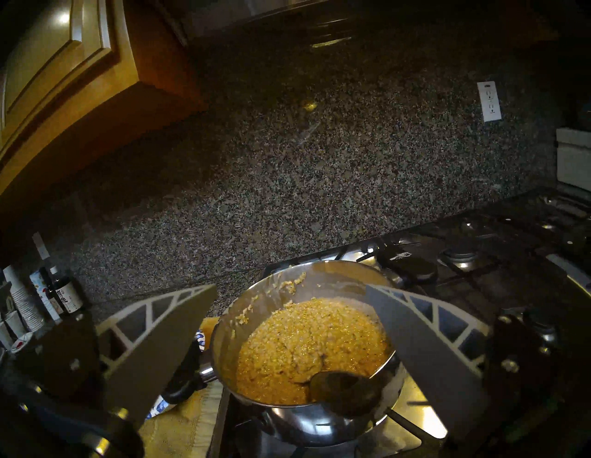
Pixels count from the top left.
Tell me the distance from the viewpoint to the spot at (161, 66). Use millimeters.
350mm
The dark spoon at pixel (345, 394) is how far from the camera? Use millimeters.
136mm
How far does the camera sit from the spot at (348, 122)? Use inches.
21.5in
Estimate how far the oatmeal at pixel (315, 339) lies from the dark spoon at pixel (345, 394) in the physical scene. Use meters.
0.128m
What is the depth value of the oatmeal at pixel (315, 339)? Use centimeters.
26.1cm
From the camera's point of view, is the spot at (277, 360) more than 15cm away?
yes
